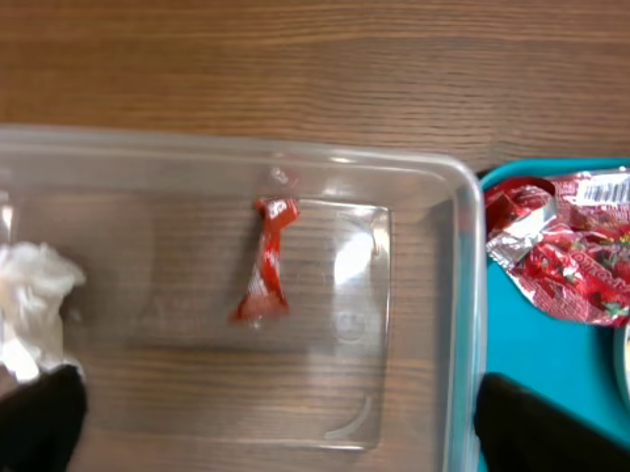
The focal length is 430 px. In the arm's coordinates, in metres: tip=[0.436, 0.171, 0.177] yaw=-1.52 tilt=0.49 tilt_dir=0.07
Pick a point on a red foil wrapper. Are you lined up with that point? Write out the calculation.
Red foil wrapper: at (263, 306)
Going straight down, the gripper lands at: (282, 298)
Error right in the picture ≈ -0.012 m
Error up in the picture ≈ -0.005 m
Picture right, in the arm's axes = (cos(yaw), sin(yaw)) = (cos(-1.52), sin(-1.52)) = (0.051, -0.999)
Picture up, in the arm's axes = (-sin(yaw), cos(yaw)) = (0.999, 0.051)
Move = error right × picture right + error up × picture up = -0.012 × (0.051, -0.999) + (-0.005) × (0.999, 0.051) = (-0.006, 0.012) m
Goal = tip + move = (0.436, 0.171) + (-0.006, 0.012) = (0.430, 0.183) m
Length of the move = √((-0.006)² + 0.012²) = 0.013 m
Lined up (within 0.02 m)? 0.013 < 0.02, so yes
